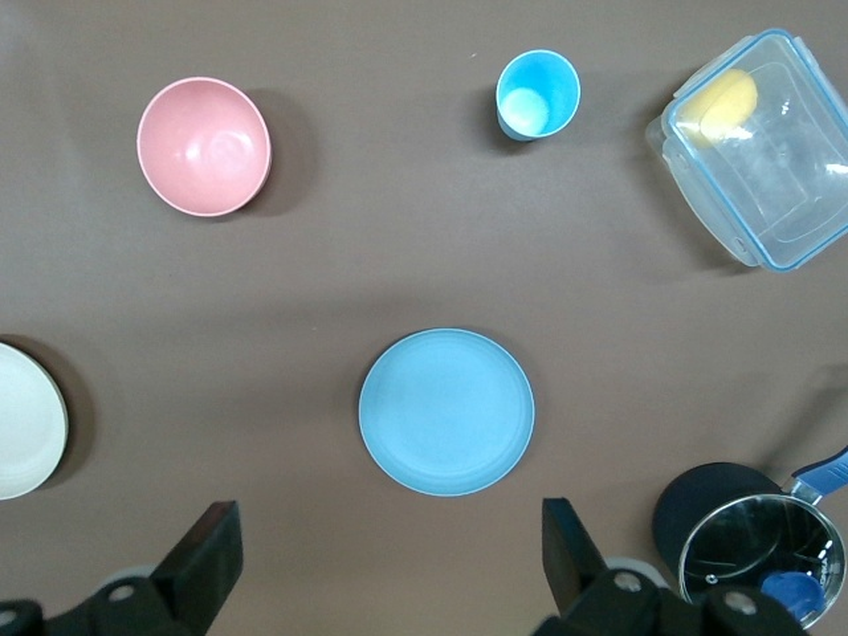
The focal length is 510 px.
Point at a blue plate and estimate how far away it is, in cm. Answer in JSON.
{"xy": [445, 400], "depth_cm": 60.4}
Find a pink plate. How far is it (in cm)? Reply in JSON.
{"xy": [204, 142], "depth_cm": 55.5}
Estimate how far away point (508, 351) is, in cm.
59.6
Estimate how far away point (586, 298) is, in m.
0.584
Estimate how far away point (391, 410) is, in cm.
60.6
